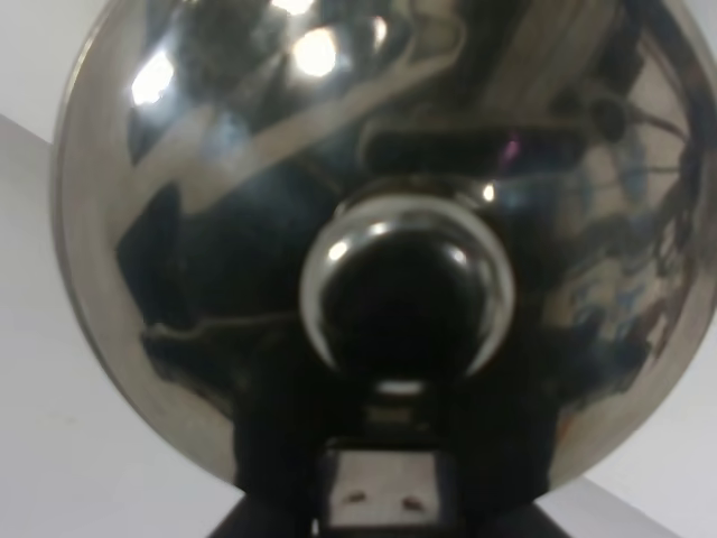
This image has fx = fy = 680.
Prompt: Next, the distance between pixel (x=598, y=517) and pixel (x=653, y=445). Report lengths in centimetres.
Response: Straight line: 15.5 cm.

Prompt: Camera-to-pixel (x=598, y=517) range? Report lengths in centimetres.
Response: Maybe 50.5 cm.

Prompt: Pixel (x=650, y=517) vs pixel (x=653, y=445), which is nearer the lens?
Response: Pixel (x=653, y=445).

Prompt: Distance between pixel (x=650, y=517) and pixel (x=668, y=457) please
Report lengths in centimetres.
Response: About 11.6 cm, straight-line.

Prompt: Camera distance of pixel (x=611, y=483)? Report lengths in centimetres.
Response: The camera is 44.7 cm from pixel (x=611, y=483).

